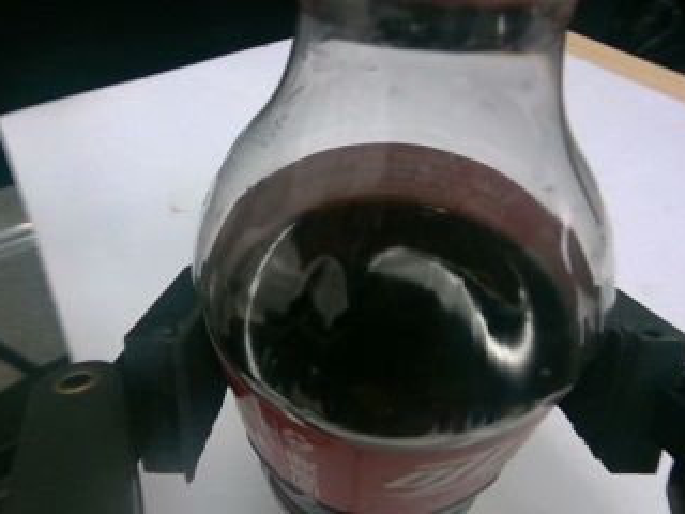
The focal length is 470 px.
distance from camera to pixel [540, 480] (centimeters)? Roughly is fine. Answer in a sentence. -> Pixel [540, 480] lies at roughly 19 cm from the camera.
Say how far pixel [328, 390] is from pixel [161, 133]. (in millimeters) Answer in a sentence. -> The 3D distance between pixel [328, 390] and pixel [161, 133] comes to 340 mm.
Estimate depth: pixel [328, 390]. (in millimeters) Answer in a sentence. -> In camera coordinates, pixel [328, 390] has a depth of 66 mm.
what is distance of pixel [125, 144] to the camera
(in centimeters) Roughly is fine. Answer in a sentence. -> Pixel [125, 144] has a depth from the camera of 35 cm.
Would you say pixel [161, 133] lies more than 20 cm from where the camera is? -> yes
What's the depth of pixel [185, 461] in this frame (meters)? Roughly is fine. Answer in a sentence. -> Pixel [185, 461] has a depth from the camera of 0.08 m.
